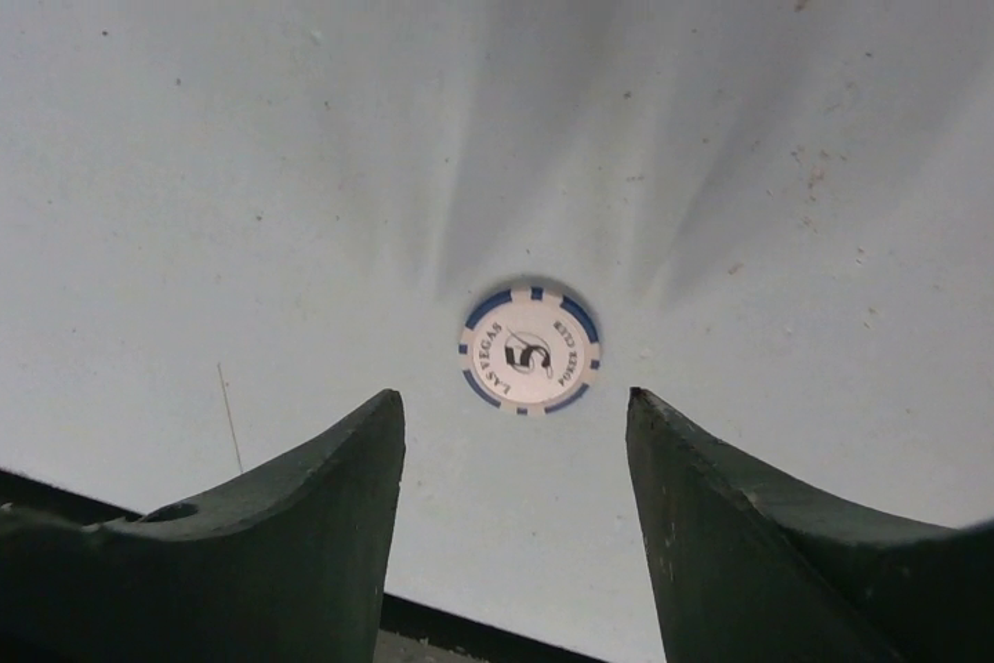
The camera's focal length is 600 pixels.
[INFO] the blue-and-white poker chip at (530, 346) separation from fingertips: 24 mm.
